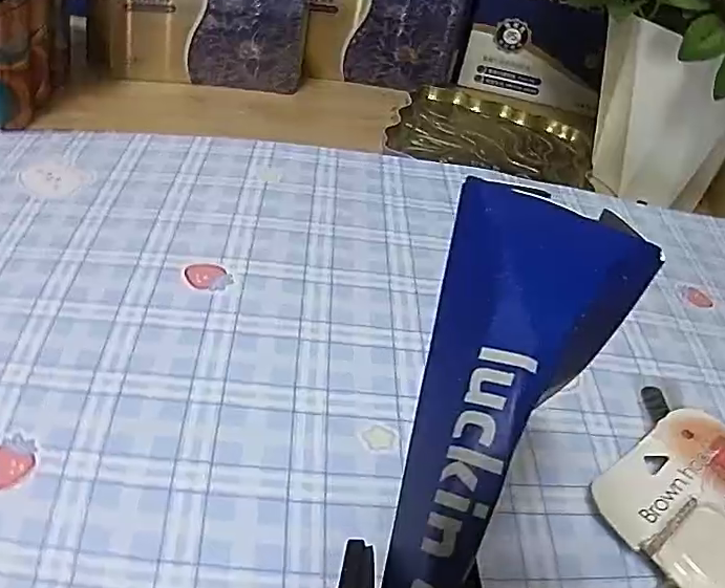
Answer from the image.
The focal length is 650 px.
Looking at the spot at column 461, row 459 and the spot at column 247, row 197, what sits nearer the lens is the spot at column 461, row 459.
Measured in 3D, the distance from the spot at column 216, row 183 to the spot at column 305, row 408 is 22 cm.
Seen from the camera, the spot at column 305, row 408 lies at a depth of 31 cm.
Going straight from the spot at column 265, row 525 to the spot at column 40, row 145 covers 39 cm.
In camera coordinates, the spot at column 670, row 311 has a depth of 43 cm.
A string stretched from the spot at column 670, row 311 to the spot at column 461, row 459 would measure 40 cm.
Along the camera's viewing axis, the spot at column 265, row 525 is 25 cm out.
